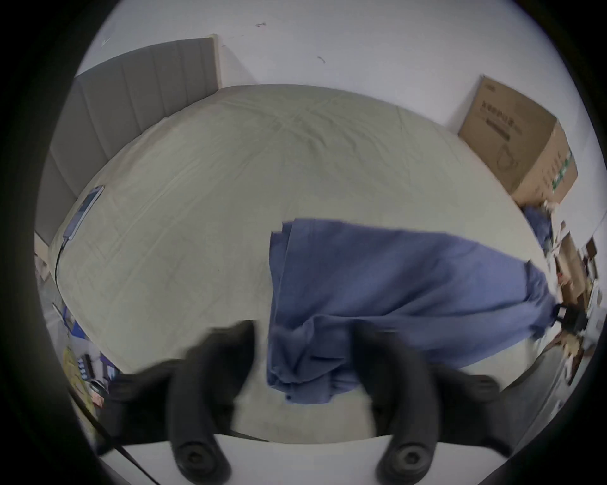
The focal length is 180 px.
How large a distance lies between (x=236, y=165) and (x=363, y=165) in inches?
8.14

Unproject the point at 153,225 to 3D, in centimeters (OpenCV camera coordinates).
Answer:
(-19.2, -2.3, 17.6)

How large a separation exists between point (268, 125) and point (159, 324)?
403mm

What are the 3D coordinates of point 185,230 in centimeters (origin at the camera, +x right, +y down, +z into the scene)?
(-13.6, -1.5, 17.7)

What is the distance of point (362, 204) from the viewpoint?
222 mm

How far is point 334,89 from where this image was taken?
0.715m

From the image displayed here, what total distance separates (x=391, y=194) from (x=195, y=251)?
0.267 meters

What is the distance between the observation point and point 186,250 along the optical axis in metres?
0.163

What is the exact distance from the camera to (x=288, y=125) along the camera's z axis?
0.341 metres

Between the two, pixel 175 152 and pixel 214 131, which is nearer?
pixel 175 152

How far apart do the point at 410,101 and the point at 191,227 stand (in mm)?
1196

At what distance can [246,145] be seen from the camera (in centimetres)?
28.3

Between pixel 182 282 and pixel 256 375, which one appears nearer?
pixel 256 375

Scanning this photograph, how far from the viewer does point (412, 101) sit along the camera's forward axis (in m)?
0.686

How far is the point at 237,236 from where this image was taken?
0.178 m

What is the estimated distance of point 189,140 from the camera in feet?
0.985

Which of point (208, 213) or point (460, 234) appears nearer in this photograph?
point (208, 213)

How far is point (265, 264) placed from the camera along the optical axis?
6.47 inches

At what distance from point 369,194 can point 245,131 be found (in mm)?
286

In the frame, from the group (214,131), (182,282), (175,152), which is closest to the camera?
(182,282)

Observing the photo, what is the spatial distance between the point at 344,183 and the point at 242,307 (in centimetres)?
20.3

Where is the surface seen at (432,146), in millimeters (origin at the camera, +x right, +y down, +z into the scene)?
(397, -300, 407)

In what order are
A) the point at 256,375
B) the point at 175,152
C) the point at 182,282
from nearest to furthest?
the point at 256,375
the point at 182,282
the point at 175,152
